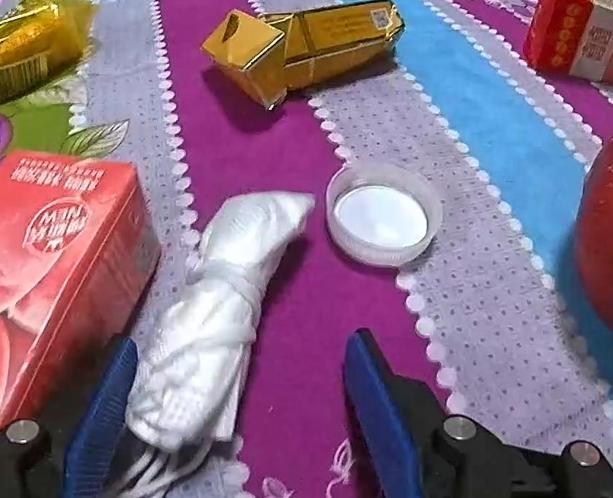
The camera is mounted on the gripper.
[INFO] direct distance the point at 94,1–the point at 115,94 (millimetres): 149
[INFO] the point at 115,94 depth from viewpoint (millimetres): 202
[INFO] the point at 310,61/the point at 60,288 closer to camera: point at 60,288
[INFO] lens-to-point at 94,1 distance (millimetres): 278
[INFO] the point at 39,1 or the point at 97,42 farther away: point at 97,42
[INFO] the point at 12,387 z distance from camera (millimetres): 81
